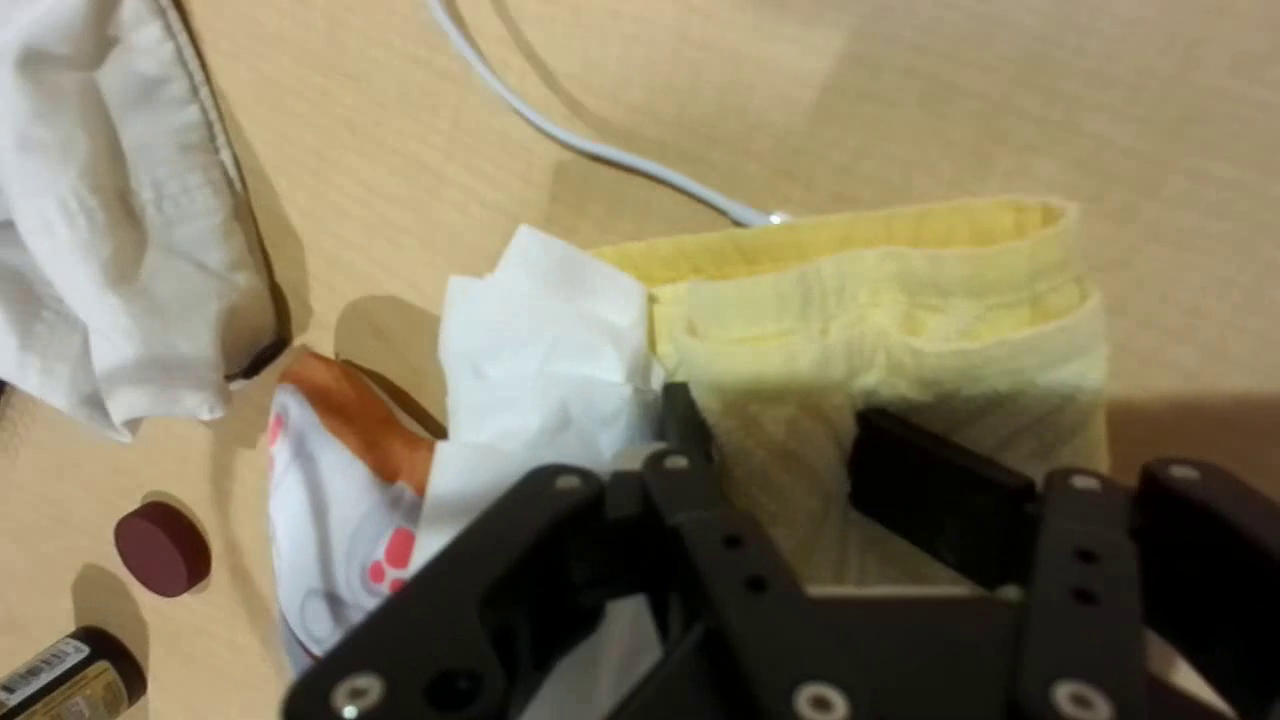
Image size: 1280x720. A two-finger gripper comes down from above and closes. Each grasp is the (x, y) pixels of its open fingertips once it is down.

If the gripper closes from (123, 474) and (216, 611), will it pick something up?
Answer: Yes

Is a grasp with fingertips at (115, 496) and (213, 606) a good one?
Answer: Yes

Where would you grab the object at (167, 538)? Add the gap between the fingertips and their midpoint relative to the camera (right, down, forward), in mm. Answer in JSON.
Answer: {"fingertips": [[125, 484], [214, 602]], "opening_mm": 62, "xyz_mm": [-203, 78, 314]}

